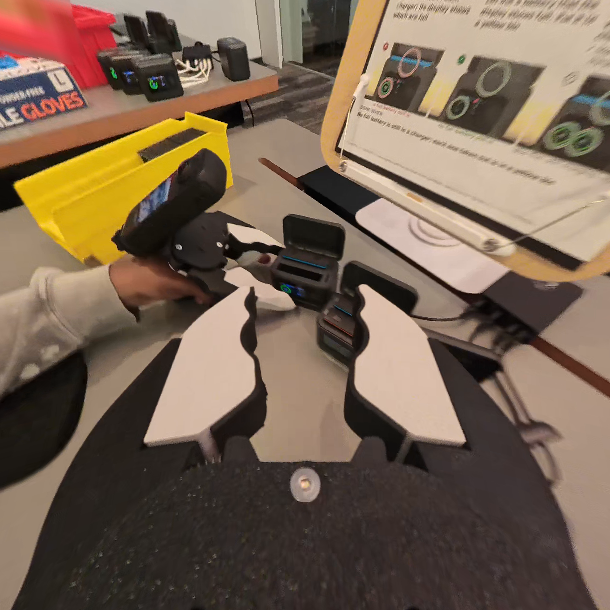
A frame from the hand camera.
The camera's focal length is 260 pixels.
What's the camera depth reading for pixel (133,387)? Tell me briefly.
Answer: Looking through the camera, pixel (133,387) is about 73 mm away.
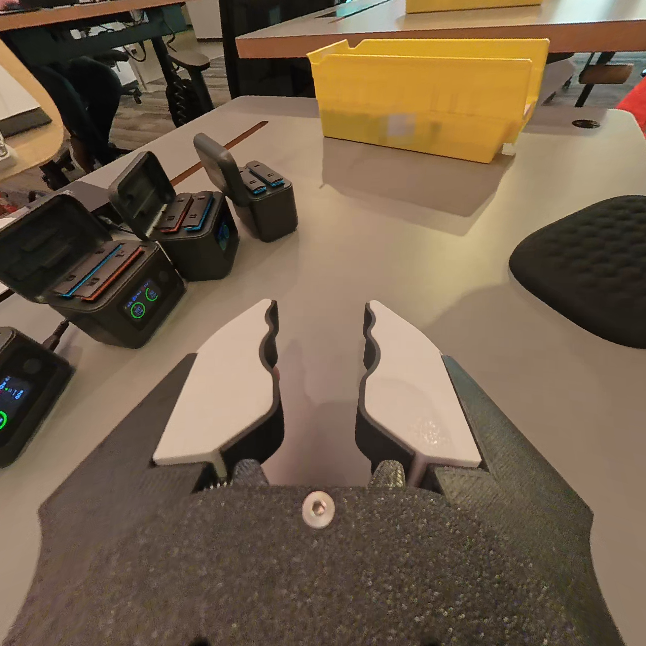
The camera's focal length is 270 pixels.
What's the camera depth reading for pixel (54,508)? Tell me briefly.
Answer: Looking through the camera, pixel (54,508) is about 153 mm away.
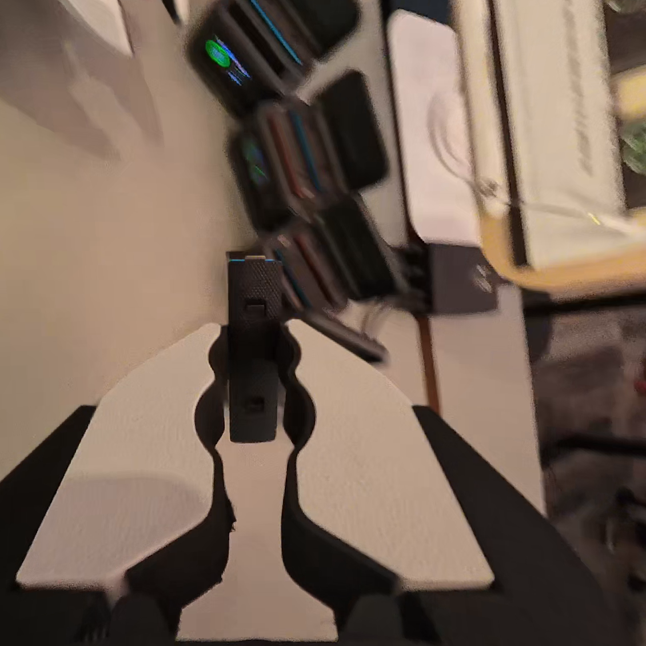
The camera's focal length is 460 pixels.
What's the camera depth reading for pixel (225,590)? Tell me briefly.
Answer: Looking through the camera, pixel (225,590) is about 307 mm away.
